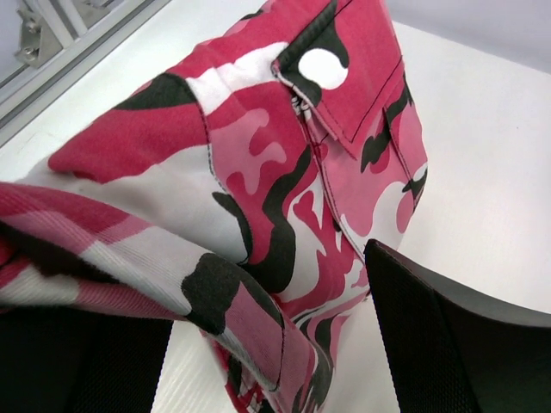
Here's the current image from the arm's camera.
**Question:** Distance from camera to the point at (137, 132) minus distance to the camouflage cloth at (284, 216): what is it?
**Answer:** approx. -2.2 in

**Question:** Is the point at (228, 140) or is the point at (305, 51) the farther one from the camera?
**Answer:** the point at (305, 51)

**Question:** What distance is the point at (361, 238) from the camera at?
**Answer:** approx. 8.9 in

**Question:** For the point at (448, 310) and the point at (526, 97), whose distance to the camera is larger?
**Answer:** the point at (526, 97)

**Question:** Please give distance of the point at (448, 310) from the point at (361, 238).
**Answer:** approx. 5.8 in

